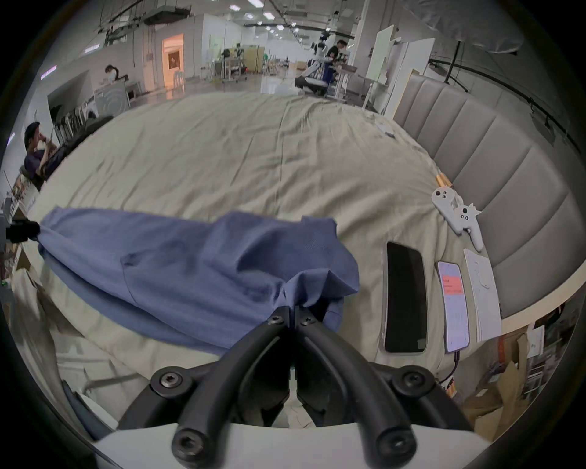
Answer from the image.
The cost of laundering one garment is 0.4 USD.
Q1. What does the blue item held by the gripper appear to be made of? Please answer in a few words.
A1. Soft woven fabric.

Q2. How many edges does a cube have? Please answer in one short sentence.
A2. A cube has twelve edges.

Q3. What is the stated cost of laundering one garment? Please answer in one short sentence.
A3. The stated cost of laundering one garment is 0.4 USD.

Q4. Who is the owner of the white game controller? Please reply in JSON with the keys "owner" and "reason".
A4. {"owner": null, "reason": "The photograph does not show who owns the controller."}

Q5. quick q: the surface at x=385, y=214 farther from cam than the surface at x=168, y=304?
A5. Yes

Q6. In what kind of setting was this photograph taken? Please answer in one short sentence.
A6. It was taken in a large, brightly lit indoor workspace with people and equipment in the background.

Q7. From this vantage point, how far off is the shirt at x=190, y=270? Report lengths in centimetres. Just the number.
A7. 17.5

